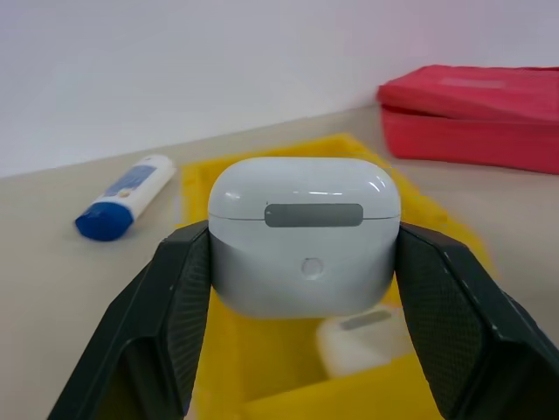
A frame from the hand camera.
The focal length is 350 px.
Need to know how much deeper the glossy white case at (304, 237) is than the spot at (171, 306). approximately 2.4cm
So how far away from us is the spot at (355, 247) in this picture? approximately 8.8cm
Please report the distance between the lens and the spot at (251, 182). approximately 8.7cm
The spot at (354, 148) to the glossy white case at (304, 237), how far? approximately 18.6cm
